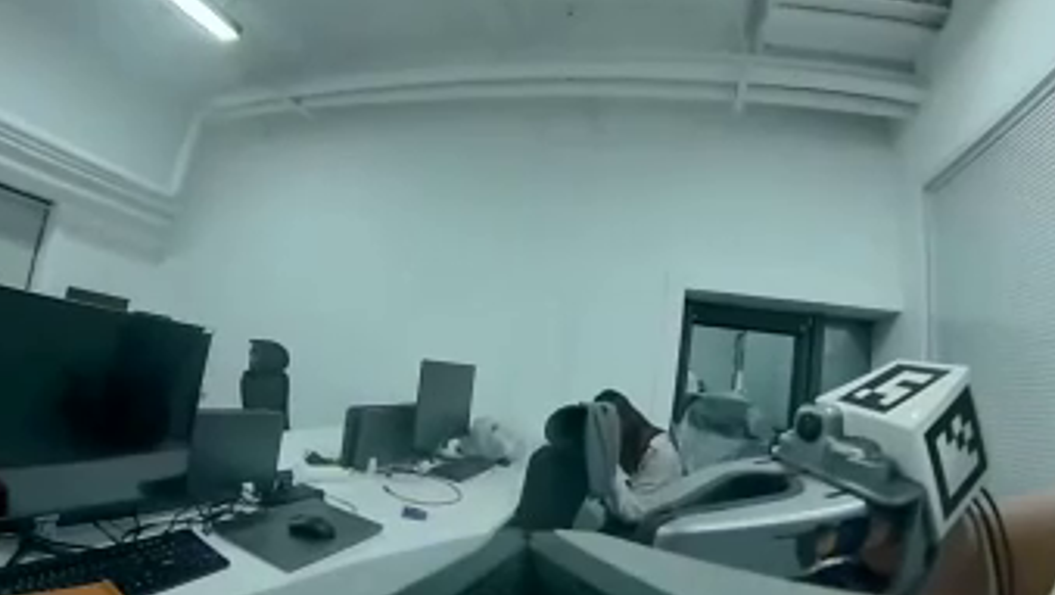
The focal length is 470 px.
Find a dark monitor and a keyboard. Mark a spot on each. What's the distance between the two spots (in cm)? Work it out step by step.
Dark monitor: pixel (443, 406), depth ~ 210.3 cm
Keyboard: pixel (144, 565), depth ~ 64.4 cm
Gap across the image ~ 31.4 cm
Depth gap = 210.3 - 64.4 = 145.9 cm
Straight-line distance = sqrt(gap across the image**2 + depth gap**2) = sqrt(31.4**2 + 145.9**2) = 149.2 cm
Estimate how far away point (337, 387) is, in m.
3.004
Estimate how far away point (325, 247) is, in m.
3.202
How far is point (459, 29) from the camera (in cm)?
301.0
